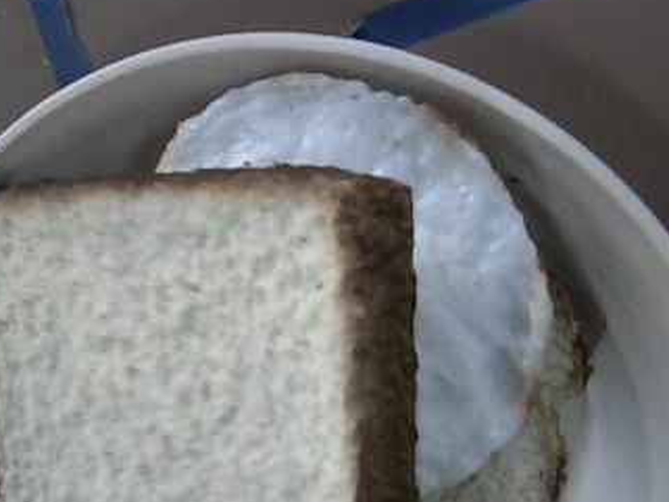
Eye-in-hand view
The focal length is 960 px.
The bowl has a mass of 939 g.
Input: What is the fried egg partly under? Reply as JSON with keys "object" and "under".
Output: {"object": "fried egg", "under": "slice of bread"}
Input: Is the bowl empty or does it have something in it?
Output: The bowl has food in it.
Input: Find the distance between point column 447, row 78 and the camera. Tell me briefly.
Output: Its depth is about 18.3 cm.
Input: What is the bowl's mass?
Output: The bowl's mass is 939 g.
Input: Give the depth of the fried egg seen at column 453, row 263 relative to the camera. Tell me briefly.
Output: It's roughly 19.0 cm from the lens.
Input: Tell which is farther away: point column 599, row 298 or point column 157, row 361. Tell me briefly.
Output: Looks like point column 599, row 298.
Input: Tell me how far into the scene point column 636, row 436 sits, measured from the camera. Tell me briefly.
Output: 20.4 cm.
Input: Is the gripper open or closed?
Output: The gripper can't be seen in this photo, so there's no telling whether it is open or closed.
